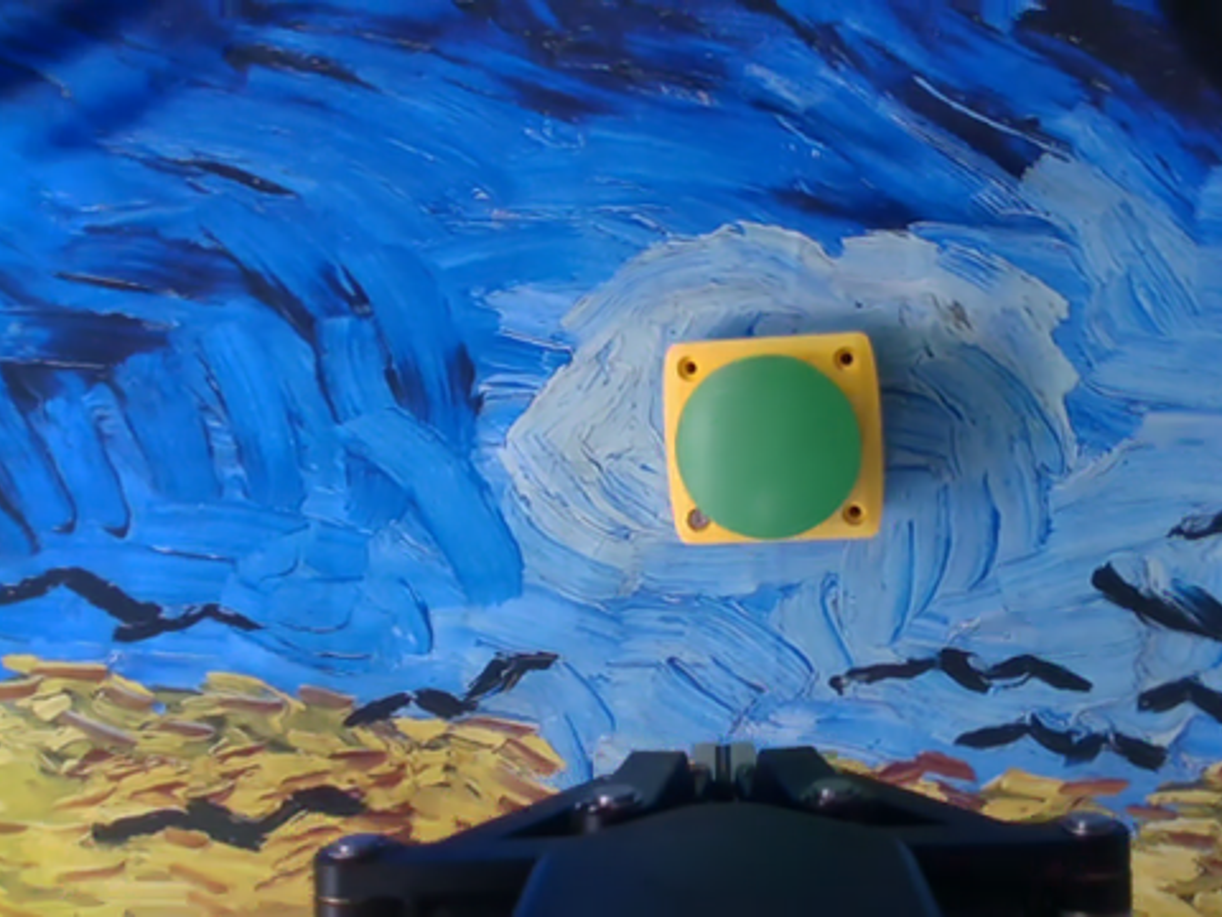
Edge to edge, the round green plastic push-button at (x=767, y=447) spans 58 mm.
